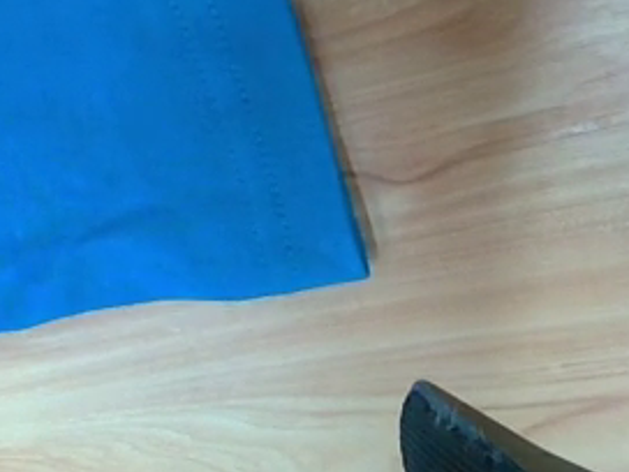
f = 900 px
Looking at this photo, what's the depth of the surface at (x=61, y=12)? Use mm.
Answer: Approximately 178 mm
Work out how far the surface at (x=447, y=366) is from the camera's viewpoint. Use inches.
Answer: Approximately 8.1 in
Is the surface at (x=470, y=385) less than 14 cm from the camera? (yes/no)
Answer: No
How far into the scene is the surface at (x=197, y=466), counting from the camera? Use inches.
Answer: Approximately 8.9 in
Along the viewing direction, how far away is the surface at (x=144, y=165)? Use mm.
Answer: Approximately 190 mm
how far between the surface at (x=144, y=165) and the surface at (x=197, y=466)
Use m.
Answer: Approximately 0.082 m
